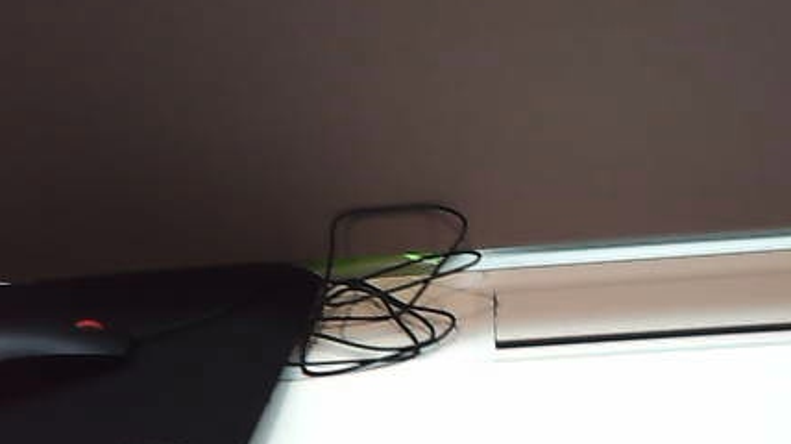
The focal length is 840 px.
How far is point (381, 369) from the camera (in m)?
0.537
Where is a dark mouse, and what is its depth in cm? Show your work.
Location: (8, 361)
Endpoints: (26, 322), (41, 391)
Size in the image = √((41 - 26)² + (391 - 322)²) = 71 px
Physical size ≈ 4.2 cm
Distance from the camera = focal length · physical size / size in the image = 840 · 4.2 / 71 = 49.7 cm
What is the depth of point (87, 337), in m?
0.511
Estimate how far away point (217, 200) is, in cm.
65.0
